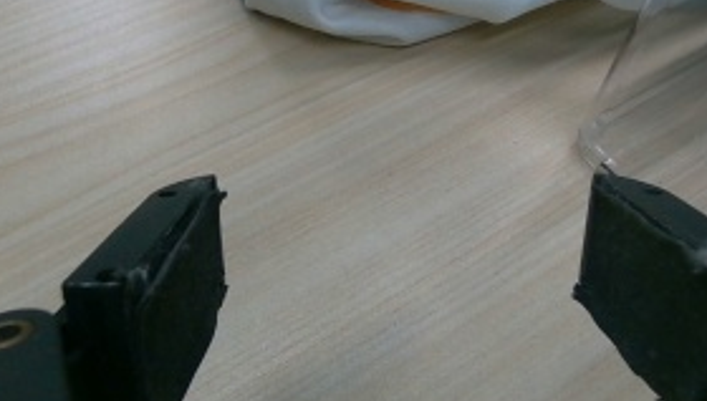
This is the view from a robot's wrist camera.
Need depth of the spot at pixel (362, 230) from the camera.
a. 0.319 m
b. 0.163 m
b
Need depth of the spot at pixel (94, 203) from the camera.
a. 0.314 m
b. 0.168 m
b
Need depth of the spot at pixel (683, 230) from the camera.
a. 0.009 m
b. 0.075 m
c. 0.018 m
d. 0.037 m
b
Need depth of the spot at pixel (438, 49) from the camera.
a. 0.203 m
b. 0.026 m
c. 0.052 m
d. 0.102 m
a
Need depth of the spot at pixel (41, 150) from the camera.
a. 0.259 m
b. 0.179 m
b
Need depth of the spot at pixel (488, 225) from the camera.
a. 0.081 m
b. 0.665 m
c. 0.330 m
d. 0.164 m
d
